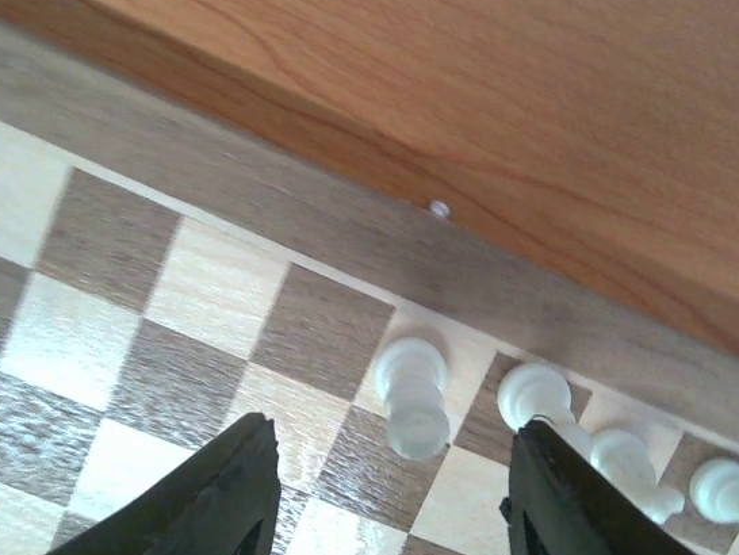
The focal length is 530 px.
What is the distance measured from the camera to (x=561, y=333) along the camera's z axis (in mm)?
145

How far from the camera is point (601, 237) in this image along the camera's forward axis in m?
0.165

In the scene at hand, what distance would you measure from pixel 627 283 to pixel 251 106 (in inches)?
5.15

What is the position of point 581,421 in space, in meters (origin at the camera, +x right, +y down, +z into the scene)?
(0.060, 0.041, 0.149)

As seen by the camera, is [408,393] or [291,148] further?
[291,148]

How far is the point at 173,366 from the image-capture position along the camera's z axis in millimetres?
146

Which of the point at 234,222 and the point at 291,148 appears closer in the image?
the point at 234,222

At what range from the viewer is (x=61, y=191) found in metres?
0.139

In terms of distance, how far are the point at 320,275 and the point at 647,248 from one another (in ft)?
0.347

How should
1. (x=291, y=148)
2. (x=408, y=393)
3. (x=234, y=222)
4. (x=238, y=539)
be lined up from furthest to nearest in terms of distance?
1. (x=291, y=148)
2. (x=234, y=222)
3. (x=408, y=393)
4. (x=238, y=539)

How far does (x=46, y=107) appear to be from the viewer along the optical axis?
136mm

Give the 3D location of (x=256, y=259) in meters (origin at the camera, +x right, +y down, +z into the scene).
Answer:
(-0.030, -0.005, 0.142)

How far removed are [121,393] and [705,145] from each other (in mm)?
189

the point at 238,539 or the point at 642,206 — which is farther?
the point at 642,206

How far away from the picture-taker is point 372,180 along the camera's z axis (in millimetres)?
163

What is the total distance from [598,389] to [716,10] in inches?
4.78

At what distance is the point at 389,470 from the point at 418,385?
0.136ft

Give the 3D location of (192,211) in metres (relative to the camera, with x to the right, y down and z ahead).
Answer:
(-0.046, -0.017, 0.140)

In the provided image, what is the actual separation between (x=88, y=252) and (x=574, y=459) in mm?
127

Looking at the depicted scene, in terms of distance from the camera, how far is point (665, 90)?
15.8cm

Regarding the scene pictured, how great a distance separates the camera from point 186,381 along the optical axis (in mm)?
147

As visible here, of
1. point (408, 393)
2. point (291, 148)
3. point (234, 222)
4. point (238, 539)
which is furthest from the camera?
point (291, 148)

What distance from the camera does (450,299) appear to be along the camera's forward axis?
14.4 cm
